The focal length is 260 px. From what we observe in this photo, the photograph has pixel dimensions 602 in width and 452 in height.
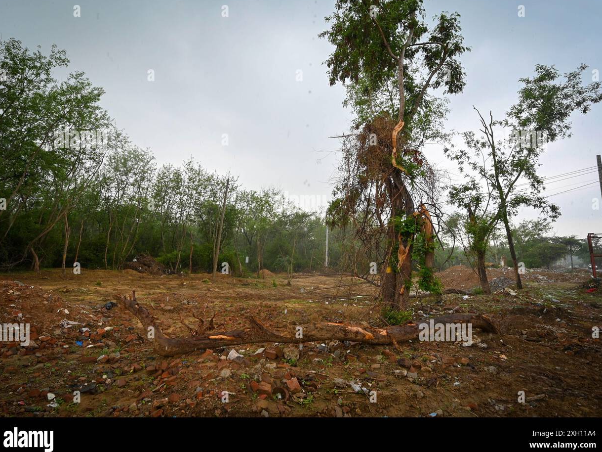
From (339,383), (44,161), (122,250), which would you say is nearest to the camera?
(339,383)

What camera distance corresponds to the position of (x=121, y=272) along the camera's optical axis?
64.4 ft

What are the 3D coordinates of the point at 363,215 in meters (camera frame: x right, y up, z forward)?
(1.61, 0.27, 6.64)

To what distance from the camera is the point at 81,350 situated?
501cm

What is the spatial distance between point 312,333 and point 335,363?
23.7 inches

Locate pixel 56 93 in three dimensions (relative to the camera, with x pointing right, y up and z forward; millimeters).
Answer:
(-13847, 7472, 14536)

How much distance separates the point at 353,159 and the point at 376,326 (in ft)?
13.3

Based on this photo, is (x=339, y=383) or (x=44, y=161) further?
(x=44, y=161)

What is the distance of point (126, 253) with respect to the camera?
71.7ft

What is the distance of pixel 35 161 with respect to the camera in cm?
1507

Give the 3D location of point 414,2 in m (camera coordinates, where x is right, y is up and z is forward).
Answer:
(3.11, 6.11, 7.08)

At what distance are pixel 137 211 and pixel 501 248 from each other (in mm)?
60059

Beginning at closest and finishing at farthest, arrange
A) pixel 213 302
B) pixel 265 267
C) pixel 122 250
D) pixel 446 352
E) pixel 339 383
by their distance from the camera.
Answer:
1. pixel 339 383
2. pixel 446 352
3. pixel 213 302
4. pixel 122 250
5. pixel 265 267

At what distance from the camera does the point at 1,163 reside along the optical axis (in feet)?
46.4

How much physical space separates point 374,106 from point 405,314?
7112mm

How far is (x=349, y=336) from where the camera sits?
458 centimetres

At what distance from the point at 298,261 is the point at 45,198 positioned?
2670 centimetres

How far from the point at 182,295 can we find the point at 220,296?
1.54 metres

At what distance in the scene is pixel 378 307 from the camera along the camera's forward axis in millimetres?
6323

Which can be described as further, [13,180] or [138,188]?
[138,188]

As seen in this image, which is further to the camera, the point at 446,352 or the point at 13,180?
the point at 13,180

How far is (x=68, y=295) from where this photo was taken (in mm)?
9522

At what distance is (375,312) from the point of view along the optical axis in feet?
21.3
